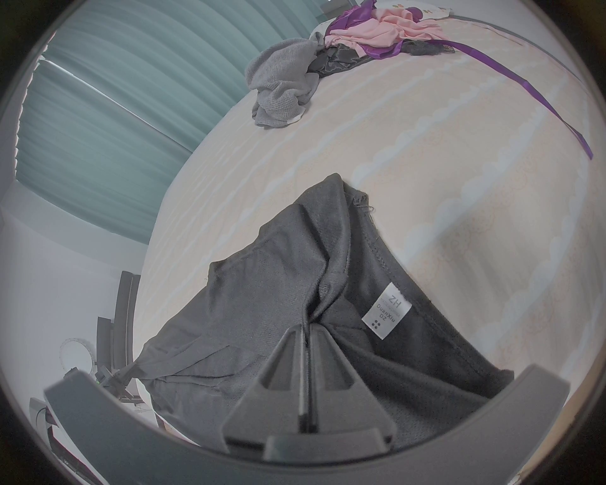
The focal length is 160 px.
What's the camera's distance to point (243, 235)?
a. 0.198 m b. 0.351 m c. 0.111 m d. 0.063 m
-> a
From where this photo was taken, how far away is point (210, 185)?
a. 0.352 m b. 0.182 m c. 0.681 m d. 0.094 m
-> a
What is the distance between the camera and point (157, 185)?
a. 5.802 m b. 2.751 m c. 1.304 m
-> c
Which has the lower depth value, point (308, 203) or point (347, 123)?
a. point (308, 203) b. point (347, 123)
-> a
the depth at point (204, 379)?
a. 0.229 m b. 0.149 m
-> b
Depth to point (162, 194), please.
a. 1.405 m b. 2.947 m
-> a
